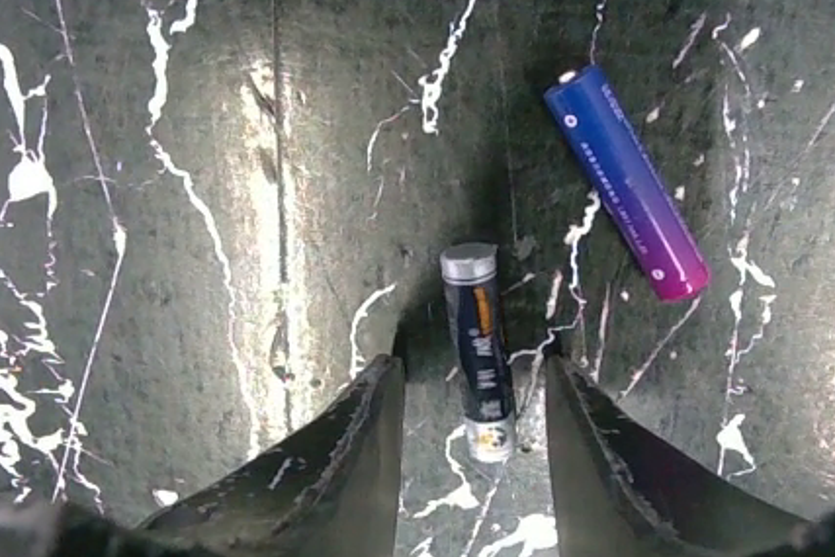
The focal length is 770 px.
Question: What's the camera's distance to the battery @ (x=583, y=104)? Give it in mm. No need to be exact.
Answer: Looks like 124 mm.

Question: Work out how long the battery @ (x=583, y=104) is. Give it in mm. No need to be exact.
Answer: It's 44 mm long.

